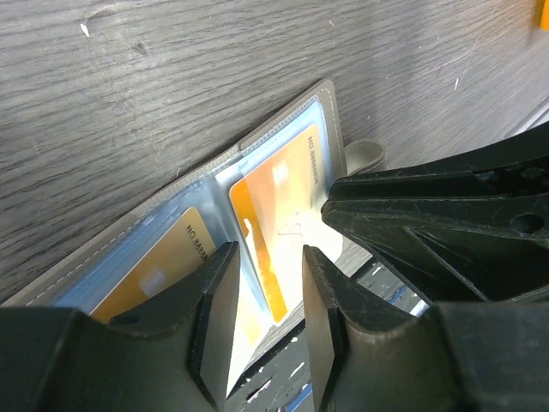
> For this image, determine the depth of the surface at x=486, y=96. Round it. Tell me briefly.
Estimated at 32 centimetres.
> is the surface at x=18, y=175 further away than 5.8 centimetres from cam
yep
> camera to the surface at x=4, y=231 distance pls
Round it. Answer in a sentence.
The surface at x=4, y=231 sits about 10 centimetres away.
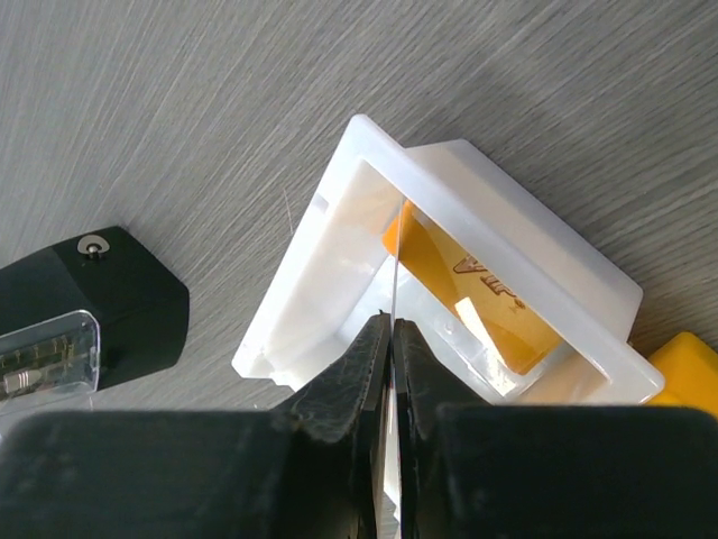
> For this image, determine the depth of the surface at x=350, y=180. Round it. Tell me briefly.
Estimated at 16 centimetres.
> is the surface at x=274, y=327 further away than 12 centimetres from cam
yep
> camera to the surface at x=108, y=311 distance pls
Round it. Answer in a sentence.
The surface at x=108, y=311 sits about 35 centimetres away.
